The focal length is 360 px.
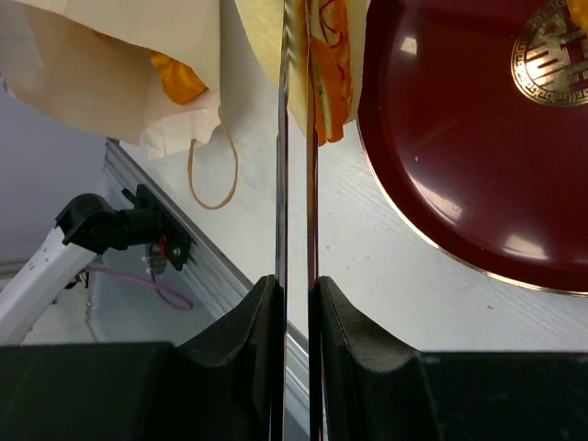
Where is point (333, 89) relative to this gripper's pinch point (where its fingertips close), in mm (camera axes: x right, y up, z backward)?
(16, 80, -15)

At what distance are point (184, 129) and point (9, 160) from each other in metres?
0.469

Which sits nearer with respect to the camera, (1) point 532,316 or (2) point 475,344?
(1) point 532,316

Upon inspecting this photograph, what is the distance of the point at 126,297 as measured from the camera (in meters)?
0.806

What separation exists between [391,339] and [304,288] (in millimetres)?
333

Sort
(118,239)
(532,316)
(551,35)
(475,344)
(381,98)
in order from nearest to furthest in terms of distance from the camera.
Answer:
(551,35) < (532,316) < (475,344) < (381,98) < (118,239)

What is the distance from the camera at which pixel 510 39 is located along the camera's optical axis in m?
0.241

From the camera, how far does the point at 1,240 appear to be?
0.754 metres

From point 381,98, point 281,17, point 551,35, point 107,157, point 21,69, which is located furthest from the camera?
point 107,157

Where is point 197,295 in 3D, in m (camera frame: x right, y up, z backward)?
(-0.166, -0.111, -0.579)

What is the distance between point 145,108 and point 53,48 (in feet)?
0.369

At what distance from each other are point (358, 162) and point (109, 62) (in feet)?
1.116

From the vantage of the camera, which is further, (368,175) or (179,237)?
(179,237)

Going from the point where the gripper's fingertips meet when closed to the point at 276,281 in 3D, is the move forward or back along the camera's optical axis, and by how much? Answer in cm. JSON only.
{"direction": "back", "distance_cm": 2.1}

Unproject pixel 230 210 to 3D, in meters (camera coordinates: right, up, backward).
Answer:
(-0.098, 0.021, -0.498)

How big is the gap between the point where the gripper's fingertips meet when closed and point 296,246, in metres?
0.263

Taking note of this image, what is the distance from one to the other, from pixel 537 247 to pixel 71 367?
0.910ft

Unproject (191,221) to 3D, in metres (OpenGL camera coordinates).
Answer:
(-0.176, 0.007, -0.579)

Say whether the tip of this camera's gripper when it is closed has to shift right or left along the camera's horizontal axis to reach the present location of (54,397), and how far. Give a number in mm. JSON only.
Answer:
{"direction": "left", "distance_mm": 20}

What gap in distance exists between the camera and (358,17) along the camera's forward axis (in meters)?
0.159

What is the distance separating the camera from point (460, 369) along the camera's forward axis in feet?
0.108

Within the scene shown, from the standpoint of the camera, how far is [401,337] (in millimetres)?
329

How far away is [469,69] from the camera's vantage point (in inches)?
10.29

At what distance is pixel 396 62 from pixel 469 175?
0.369ft

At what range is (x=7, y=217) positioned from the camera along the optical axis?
0.740 m

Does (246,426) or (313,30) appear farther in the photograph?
(313,30)

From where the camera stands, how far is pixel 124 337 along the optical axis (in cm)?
84.4
